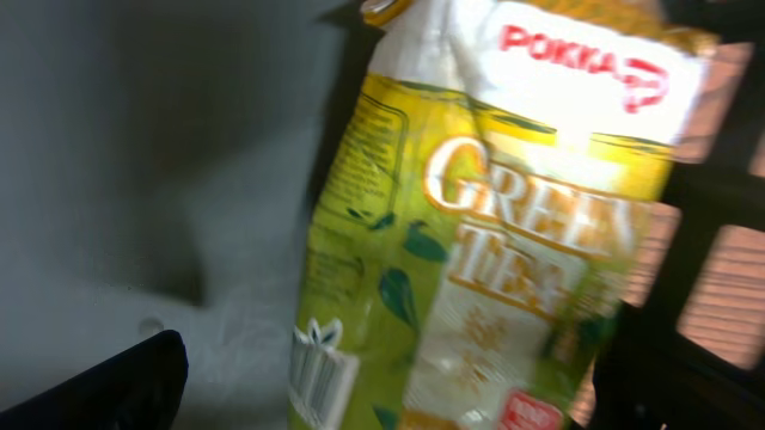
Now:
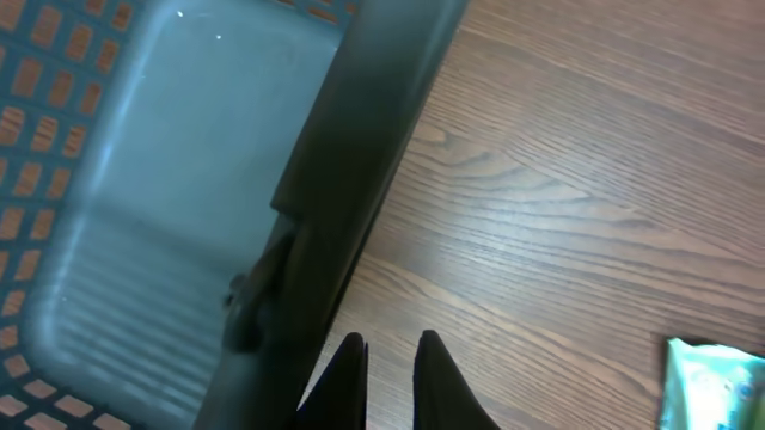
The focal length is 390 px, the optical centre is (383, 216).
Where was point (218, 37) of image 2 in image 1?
out of view
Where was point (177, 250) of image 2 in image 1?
out of view
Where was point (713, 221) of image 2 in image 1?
out of view
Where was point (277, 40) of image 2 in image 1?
out of view
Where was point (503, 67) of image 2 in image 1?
out of view
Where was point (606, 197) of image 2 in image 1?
out of view
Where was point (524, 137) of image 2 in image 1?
out of view
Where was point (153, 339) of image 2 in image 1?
out of view
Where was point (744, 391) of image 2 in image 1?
out of view
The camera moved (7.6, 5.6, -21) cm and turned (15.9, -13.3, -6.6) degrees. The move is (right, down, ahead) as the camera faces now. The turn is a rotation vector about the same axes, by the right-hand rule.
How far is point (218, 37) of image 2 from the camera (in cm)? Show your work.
Same point in image 1: out of view, so can't triangulate
Depth: about 31.5 cm
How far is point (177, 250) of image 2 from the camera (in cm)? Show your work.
Same point in image 1: out of view, so can't triangulate
Depth: about 32.7 cm
